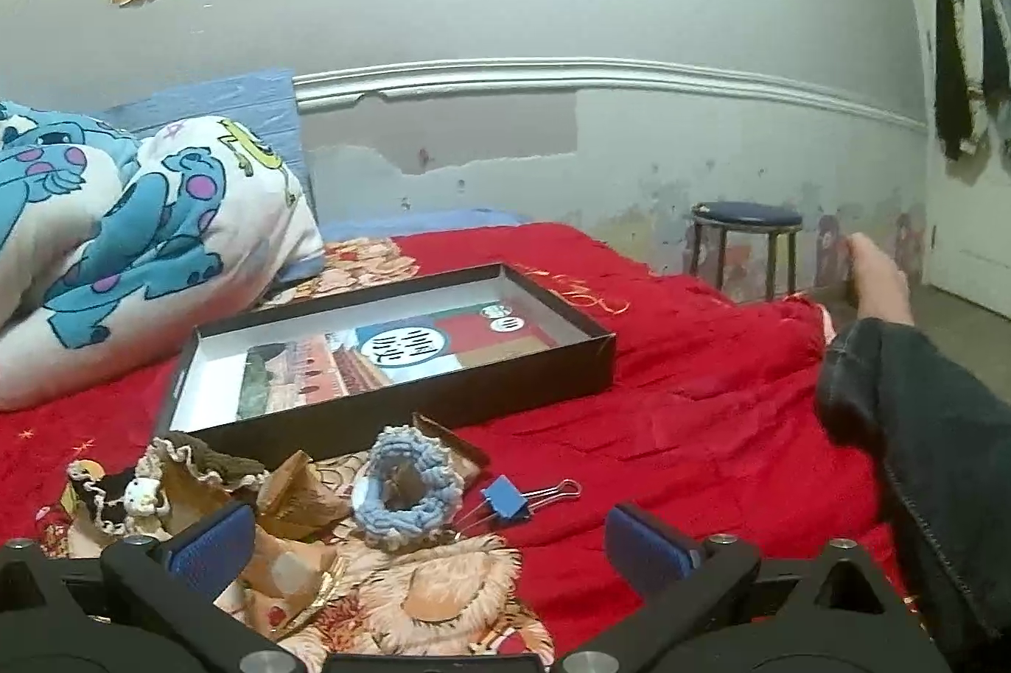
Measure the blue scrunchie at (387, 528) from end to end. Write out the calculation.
Physical span ≈ 5.9 cm
Edge pixels: (395, 550), (427, 436)
Span in pixels = √((427 − 395)² + (550 − 436)²) = 118 px
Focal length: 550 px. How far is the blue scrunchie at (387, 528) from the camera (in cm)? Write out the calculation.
Distance from the camera = focal length × physical span ÷ span in pixels = 550 × 5.9 ÷ 118 = 27.5 cm
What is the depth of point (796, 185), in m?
1.562
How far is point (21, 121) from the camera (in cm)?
58.9
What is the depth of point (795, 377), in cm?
35.7
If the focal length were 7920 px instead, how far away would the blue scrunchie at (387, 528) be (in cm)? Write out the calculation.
Distance from the camera = focal length × physical span ÷ span in pixels = 7920 × 5.9 ÷ 118 = 396.0 cm
